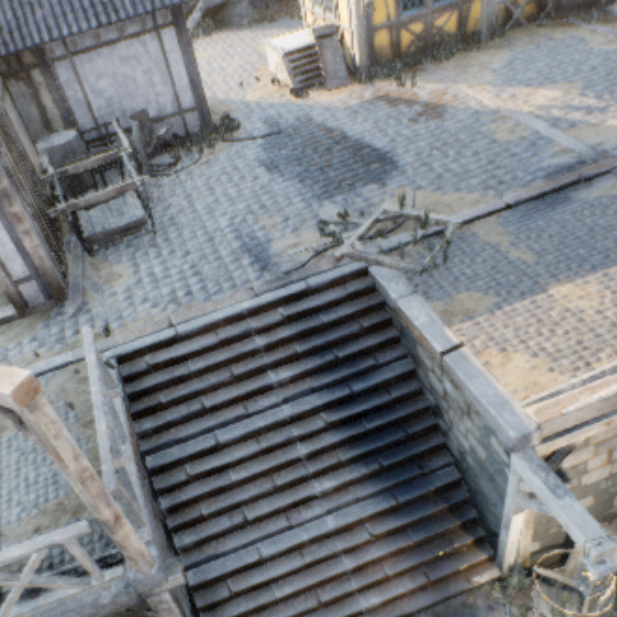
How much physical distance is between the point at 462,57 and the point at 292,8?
837 centimetres

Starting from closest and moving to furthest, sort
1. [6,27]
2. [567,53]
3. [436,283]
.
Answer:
[436,283], [6,27], [567,53]

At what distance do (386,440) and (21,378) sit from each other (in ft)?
20.0

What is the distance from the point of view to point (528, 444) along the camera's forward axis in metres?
7.14

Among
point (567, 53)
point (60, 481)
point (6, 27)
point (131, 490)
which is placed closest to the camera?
point (131, 490)

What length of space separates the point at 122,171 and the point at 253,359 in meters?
6.35

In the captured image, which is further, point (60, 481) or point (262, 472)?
point (262, 472)

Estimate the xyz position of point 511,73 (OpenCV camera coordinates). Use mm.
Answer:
(4675, -5278, 15340)

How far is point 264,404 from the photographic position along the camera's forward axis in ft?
30.4

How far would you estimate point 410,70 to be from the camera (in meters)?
16.6

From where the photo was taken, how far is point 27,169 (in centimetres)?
1172

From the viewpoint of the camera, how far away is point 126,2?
13002 millimetres

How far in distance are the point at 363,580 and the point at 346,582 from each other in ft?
0.84

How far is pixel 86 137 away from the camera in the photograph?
14.7 m

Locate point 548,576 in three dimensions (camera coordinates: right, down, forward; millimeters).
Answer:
(3640, 4101, 8722)

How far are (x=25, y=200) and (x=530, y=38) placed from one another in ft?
43.4

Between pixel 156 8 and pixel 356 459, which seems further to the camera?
pixel 156 8

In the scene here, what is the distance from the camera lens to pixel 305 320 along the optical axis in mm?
9854

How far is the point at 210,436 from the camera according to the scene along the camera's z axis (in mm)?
9109

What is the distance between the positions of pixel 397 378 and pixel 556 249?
10.3ft

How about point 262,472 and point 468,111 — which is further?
point 468,111

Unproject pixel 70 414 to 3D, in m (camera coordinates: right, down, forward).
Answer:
(-3.49, 1.57, 8.42)

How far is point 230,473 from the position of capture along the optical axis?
8.93 m
